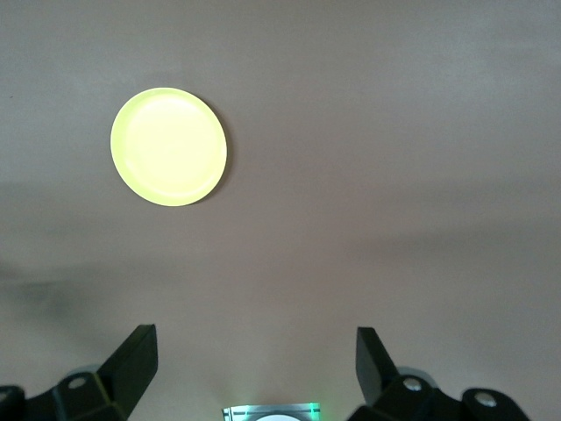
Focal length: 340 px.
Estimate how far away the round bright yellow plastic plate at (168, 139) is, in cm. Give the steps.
Actual size ≈ 18.6 cm
Edge pixels: (125, 103), (211, 190)
Apparent size = √((211 − 125)² + (190 − 103)²) = 122 px
Depth = focal length × actual size / apparent size = 340 × 18.6 / 122 = 51.8 cm
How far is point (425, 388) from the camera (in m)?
0.102
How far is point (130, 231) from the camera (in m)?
0.590
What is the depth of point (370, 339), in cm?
13.1
